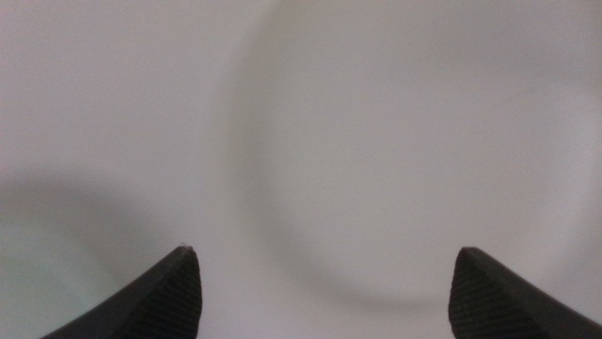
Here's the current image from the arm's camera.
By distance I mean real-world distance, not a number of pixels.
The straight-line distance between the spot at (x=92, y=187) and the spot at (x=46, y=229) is 0.03 m.
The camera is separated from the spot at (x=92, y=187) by 0.21 m.
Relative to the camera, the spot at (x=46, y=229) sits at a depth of 0.21 m.
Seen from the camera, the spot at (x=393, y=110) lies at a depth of 0.20 m.
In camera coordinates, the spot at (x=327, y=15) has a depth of 0.20 m.
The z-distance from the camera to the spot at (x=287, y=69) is 0.20 m.
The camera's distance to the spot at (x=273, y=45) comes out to 0.20 m.
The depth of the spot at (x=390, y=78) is 0.20 m.
